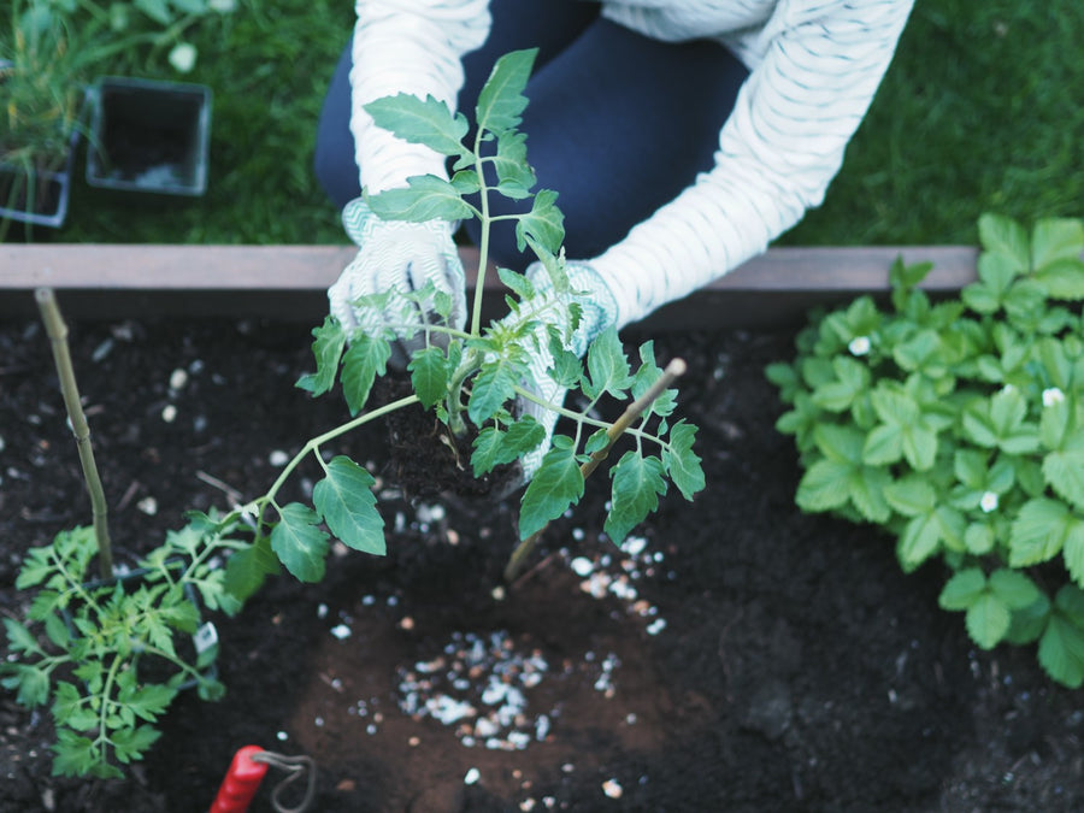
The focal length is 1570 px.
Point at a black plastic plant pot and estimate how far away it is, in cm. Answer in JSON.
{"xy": [149, 136], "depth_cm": 166.7}
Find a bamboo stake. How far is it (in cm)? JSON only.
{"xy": [77, 423], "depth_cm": 111.7}
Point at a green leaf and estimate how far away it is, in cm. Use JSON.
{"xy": [420, 201], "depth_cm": 106.2}
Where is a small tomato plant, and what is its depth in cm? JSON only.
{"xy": [473, 359], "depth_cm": 107.4}
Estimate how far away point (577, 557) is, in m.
1.479
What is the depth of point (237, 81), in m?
1.728
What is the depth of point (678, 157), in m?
1.493
